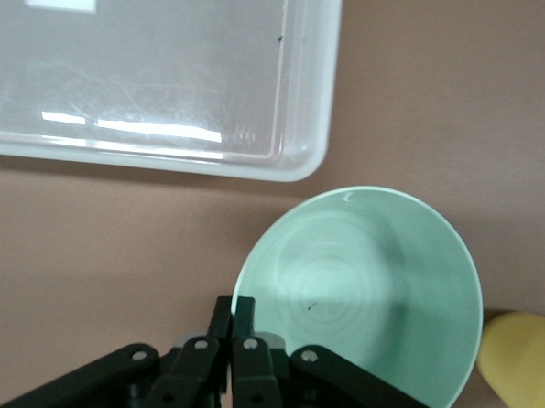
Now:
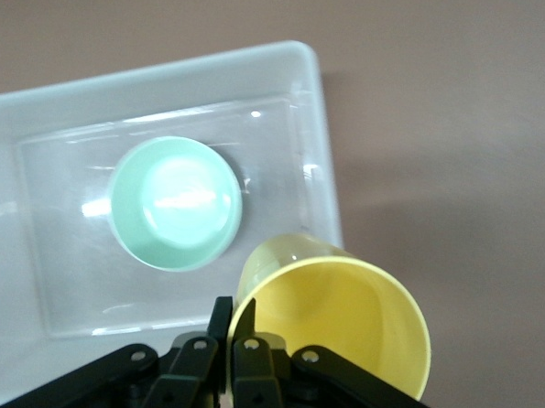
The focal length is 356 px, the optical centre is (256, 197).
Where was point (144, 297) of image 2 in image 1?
[14, 95]
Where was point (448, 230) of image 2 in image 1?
[486, 99]
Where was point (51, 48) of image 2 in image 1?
out of view
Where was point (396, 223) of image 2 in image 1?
[416, 70]
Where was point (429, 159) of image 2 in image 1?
out of view
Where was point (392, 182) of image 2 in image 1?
[425, 9]
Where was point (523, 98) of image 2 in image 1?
out of view
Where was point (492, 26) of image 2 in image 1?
out of view
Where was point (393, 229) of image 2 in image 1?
[410, 77]
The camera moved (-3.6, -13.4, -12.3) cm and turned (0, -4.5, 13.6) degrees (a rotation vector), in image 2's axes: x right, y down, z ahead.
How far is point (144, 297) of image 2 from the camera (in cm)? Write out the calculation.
In image 1: (14, 95)
Lens distortion: small
Without the rotation = (14, 95) rotated by (0, 4.5, -13.6) degrees = (37, 154)
Parallax in y = 154 - 297 = -143 px
Pixels from centre = 154 - 197 = -43 px
Depth = (focal length * move down - pixels from centre * move ahead) / parallax = (356 * (-13.4) - (-43) * (-12.3)) / (-143) = (-4770.4 - 528.9) / (-143) = -5299.3 / (-143) = 37.1 cm
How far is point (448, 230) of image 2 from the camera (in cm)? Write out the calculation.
In image 1: (486, 99)
Lens distortion: small
Without the rotation = (486, 99) rotated by (0, 4.5, -13.6) degrees = (496, 36)
Parallax in y = 36 - 230 = -194 px
Pixels from centre = 36 - 197 = -161 px
Depth = (focal length * move down - pixels from centre * move ahead) / parallax = (356 * (-13.4) - (-161) * (-12.3)) / (-194) = (-4770.4 - 1980.3) / (-194) = -6750.7 / (-194) = 34.8 cm
